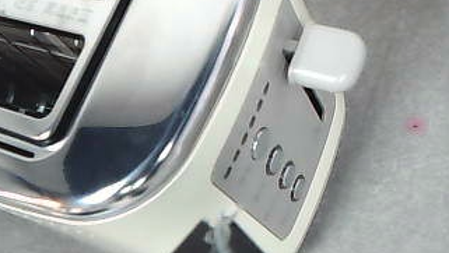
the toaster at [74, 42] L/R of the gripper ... left
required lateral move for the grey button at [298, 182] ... right
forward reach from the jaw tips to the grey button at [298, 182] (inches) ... 6.5
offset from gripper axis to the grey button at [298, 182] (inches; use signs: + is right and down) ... 1.4, 3.0
